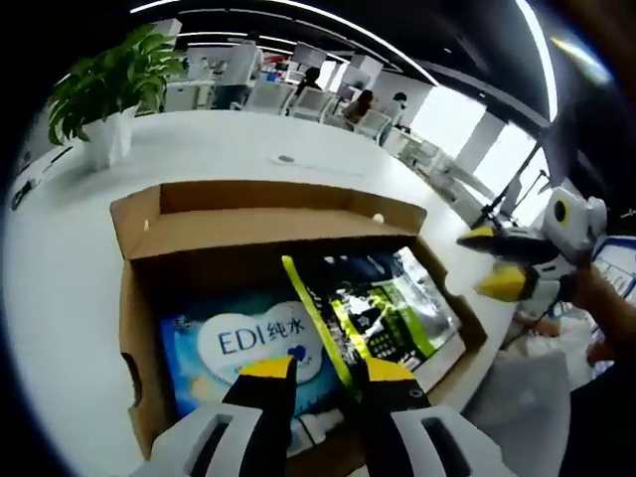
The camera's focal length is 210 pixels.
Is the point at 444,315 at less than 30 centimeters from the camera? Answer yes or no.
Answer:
Yes.
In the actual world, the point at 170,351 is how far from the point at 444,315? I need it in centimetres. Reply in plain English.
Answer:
The segment joining the point at 170,351 and the point at 444,315 has a length of 24.5 centimeters.
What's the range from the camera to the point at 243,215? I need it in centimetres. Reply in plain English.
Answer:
Seen from the camera, the point at 243,215 lies at a depth of 23.1 centimeters.
